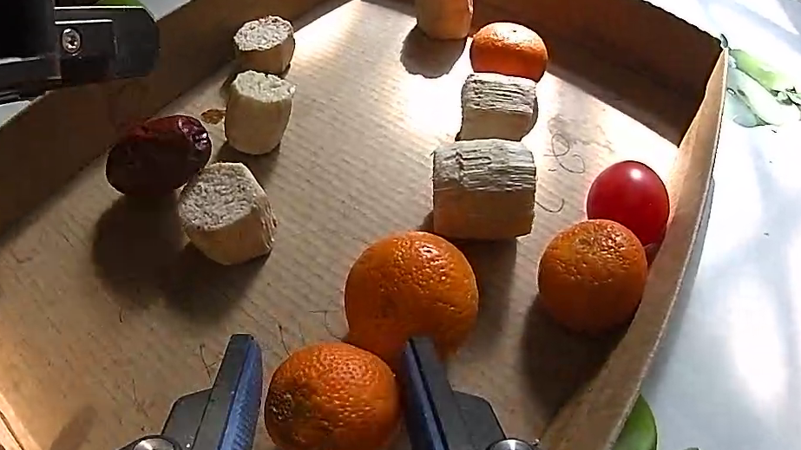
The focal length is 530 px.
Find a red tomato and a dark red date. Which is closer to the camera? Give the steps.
Red tomato: pixel (627, 199), depth ~ 14.7 cm
Dark red date: pixel (159, 152), depth ~ 17.3 cm
Depths: 14.7 < 17.3
Closer to the camera: red tomato
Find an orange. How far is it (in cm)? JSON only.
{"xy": [332, 418], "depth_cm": 10.3}
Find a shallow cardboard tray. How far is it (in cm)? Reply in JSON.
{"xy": [695, 134], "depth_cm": 16.7}
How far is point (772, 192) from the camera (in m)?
0.174
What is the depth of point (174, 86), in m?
0.220
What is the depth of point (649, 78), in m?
0.214
